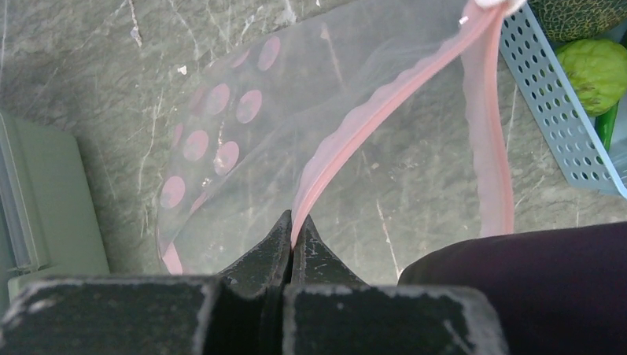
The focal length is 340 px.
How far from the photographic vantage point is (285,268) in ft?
0.290

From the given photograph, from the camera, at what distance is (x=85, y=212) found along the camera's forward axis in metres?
0.402

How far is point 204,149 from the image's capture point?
0.400 metres

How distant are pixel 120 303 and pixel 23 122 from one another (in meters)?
0.429

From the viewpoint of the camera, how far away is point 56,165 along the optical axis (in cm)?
37.5

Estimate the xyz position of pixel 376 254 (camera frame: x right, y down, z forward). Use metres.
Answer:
(0.071, 0.087, 0.383)

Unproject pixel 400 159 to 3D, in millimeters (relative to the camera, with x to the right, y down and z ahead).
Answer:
(97, -20, 380)

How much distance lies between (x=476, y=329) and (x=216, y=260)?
1.309 feet

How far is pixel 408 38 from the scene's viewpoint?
0.383 metres

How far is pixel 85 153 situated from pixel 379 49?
15.23 inches

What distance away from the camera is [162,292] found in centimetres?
3.3

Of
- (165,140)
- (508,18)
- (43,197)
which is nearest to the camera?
(508,18)

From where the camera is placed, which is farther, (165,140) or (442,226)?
(165,140)

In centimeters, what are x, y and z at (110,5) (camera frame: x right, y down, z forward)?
(-25.8, -21.8, 42.6)

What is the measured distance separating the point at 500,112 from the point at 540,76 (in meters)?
0.059

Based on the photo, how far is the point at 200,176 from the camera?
1.312 feet

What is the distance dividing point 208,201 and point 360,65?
0.772 feet

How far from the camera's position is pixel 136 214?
420 mm

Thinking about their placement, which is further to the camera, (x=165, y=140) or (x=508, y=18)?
(x=165, y=140)

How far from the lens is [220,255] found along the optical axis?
39.9 cm

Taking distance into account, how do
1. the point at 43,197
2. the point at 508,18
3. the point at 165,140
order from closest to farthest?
the point at 508,18, the point at 43,197, the point at 165,140

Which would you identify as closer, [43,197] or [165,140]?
[43,197]

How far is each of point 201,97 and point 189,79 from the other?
0.027 m
